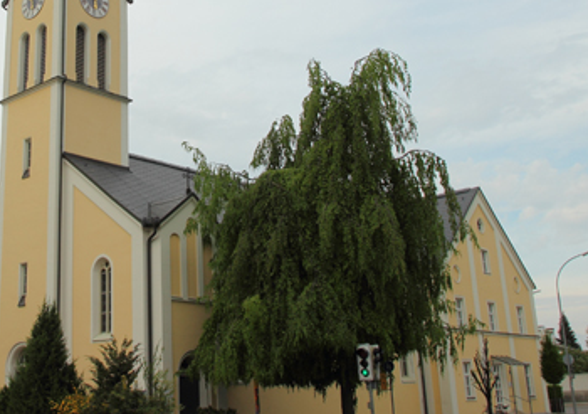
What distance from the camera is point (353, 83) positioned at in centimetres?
2434

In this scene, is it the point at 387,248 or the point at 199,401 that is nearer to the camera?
the point at 387,248

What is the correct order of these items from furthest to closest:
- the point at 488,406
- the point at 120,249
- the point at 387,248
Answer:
the point at 488,406 > the point at 120,249 > the point at 387,248

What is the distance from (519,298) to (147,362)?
29.9 metres

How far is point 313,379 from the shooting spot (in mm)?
25020

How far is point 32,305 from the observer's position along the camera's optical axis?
93.6 feet

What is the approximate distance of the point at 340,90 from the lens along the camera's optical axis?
2434 cm

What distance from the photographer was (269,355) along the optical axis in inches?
902

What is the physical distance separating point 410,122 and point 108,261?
37.3 ft

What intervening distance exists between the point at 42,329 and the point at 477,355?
23.1m

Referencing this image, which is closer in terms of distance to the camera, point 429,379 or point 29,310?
point 29,310

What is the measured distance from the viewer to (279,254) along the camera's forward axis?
23477 millimetres

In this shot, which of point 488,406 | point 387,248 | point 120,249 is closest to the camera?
point 387,248

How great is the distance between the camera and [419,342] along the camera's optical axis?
79.8ft

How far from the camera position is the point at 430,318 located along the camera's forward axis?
24545mm

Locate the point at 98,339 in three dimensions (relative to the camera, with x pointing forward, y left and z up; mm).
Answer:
(26860, 6715, -4536)

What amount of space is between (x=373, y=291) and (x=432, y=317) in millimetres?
2778

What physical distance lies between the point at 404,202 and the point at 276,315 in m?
5.08

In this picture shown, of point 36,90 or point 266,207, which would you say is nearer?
point 266,207

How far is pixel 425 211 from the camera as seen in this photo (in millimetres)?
24135

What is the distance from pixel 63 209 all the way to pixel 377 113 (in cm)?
1236

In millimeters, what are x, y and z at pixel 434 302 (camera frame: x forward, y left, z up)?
(25158, -4103, -2790)

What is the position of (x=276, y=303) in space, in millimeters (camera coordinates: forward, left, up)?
(22899, 558, -2706)
